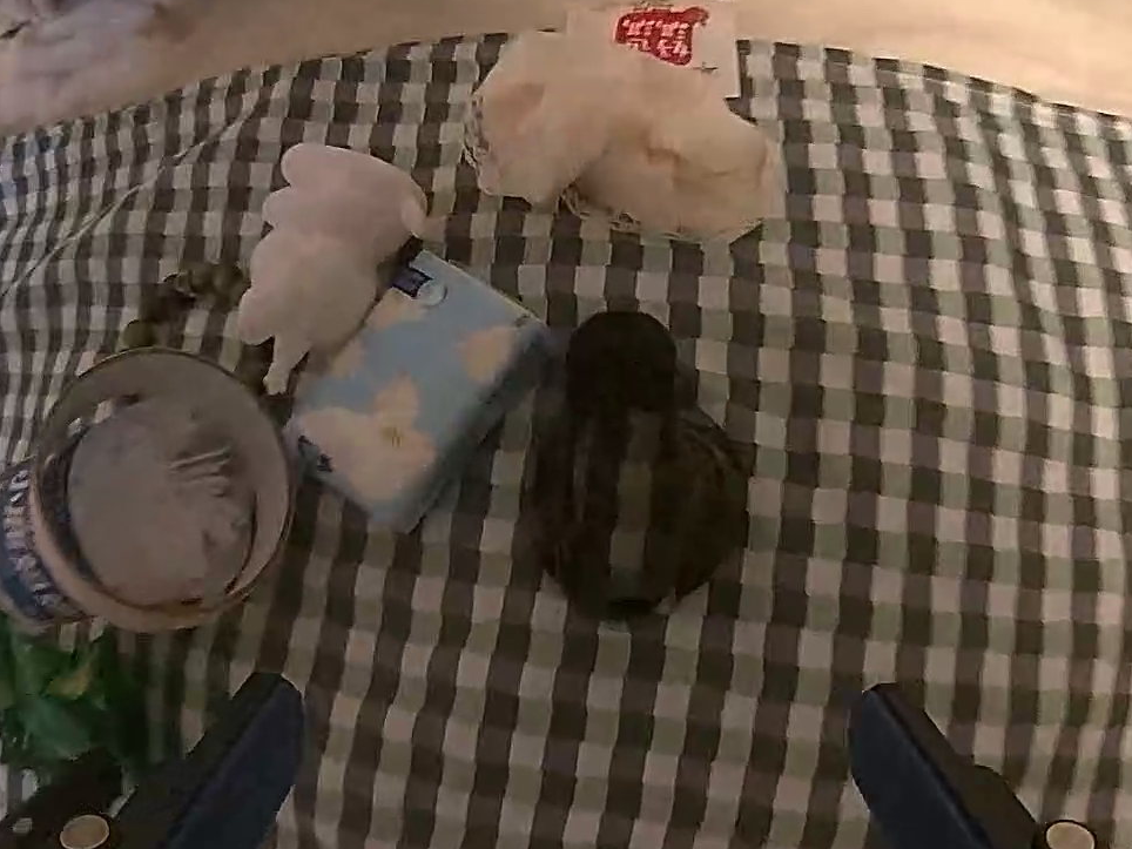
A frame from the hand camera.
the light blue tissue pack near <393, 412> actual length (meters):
0.067
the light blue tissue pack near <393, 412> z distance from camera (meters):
0.181
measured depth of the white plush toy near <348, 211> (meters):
0.183
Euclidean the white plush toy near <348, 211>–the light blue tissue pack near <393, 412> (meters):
0.059
